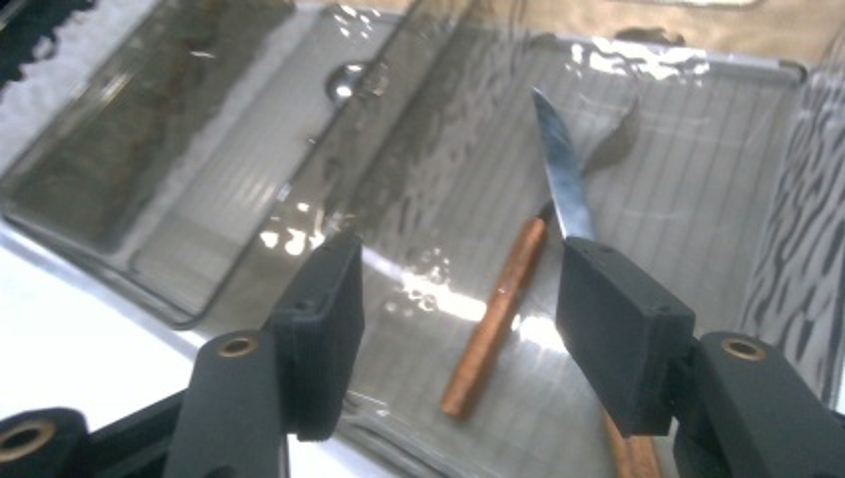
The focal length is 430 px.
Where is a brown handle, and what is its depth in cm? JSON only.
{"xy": [477, 363], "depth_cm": 19.0}
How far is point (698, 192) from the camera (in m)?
0.213
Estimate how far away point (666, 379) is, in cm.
7.1
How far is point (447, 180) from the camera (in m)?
0.238
